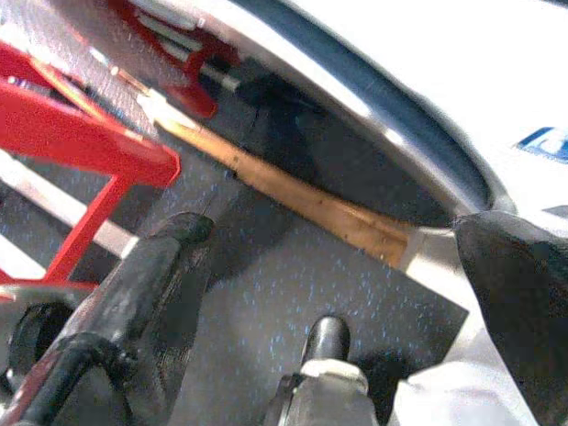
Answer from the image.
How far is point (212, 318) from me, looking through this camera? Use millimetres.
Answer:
664 mm
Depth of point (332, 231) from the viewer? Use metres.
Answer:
0.673 m
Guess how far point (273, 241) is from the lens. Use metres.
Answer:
0.667 m
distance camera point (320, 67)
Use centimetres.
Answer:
15.8 cm
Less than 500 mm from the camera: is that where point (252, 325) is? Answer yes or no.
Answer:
No
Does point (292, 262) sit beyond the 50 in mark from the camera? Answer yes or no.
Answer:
No
